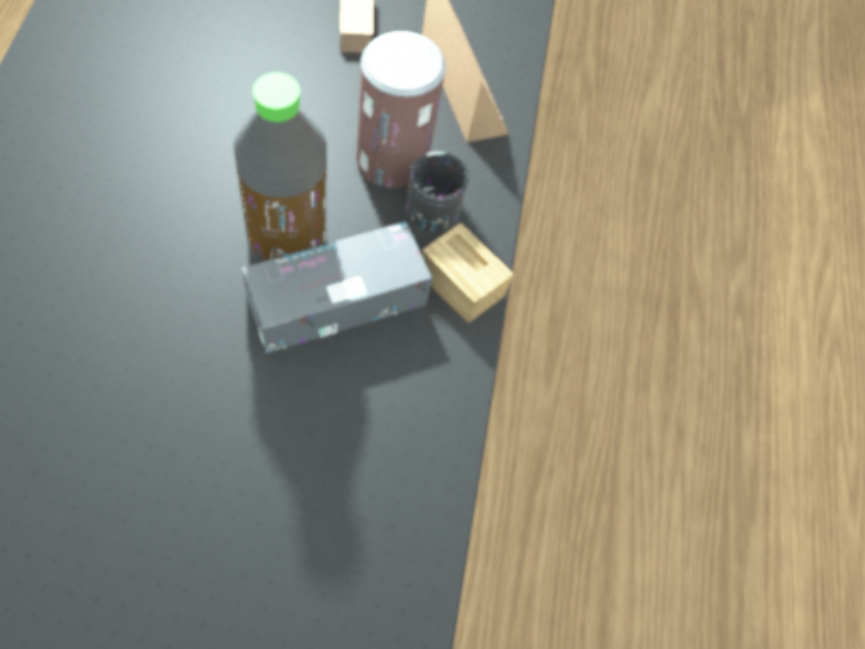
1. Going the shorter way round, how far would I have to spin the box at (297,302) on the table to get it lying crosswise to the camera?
22°
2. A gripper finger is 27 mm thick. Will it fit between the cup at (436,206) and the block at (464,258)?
no
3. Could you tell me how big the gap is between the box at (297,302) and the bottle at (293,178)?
8 mm
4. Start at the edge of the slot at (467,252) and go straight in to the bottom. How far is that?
7 mm
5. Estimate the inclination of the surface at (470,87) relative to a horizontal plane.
89°
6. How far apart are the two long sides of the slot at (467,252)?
15 mm
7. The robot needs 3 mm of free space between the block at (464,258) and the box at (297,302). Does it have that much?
yes
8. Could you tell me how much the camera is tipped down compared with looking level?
61°
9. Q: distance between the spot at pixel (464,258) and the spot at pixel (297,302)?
146 mm
